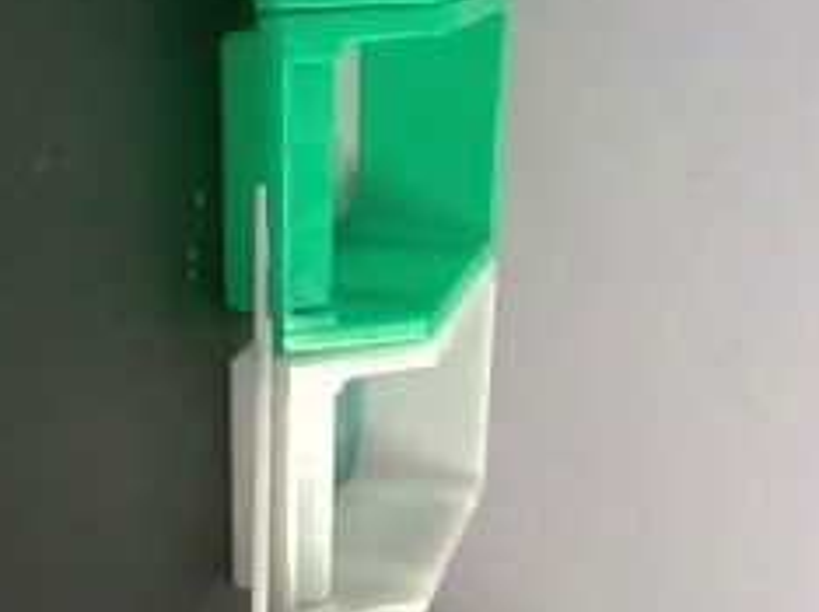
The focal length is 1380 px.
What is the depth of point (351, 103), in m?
0.620
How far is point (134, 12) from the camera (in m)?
0.424
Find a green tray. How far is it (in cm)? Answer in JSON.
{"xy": [372, 253], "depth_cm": 60.2}
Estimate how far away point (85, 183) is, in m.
0.405
